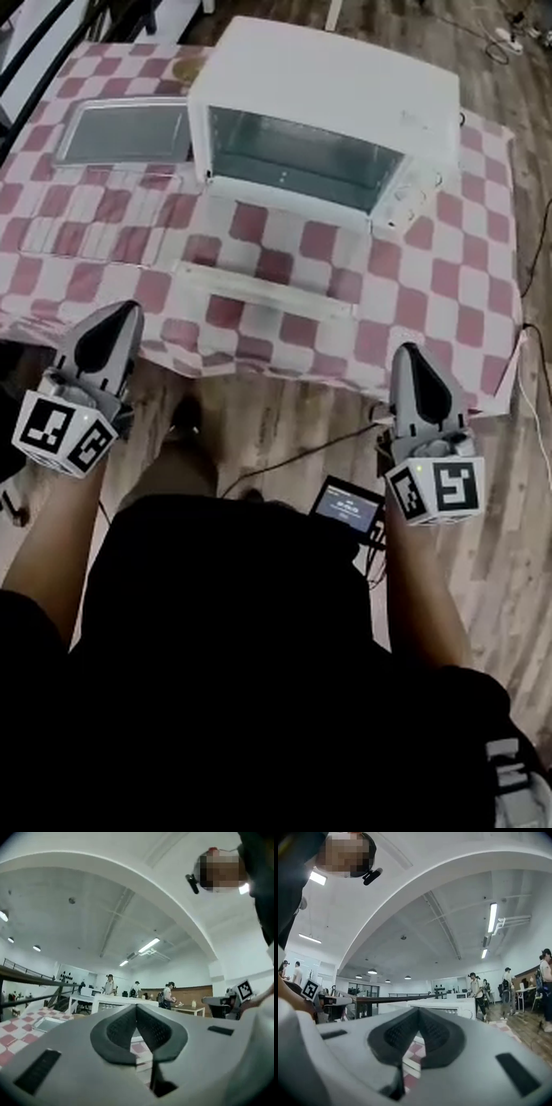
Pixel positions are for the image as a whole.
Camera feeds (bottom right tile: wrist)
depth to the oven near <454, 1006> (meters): 0.34
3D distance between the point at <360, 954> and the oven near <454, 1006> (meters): 6.27
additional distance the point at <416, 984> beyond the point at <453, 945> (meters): 2.29
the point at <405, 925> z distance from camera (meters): 2.91
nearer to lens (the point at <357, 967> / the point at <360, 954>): point at <360, 954>
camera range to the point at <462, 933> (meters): 3.03
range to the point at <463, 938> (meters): 3.35
